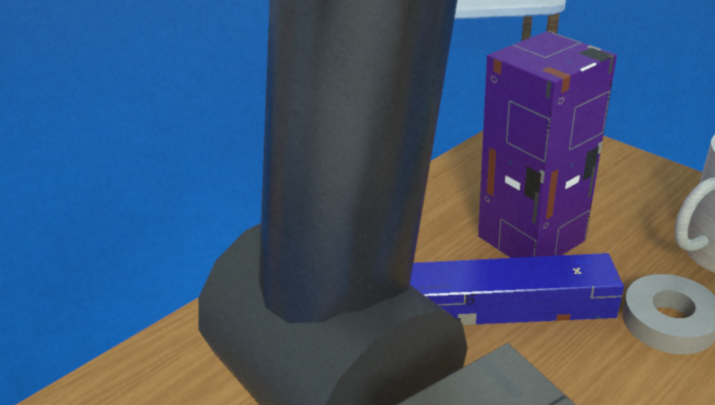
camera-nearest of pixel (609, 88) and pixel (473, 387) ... pixel (473, 387)
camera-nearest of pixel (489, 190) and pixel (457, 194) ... pixel (489, 190)
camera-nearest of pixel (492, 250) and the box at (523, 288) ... box at (523, 288)
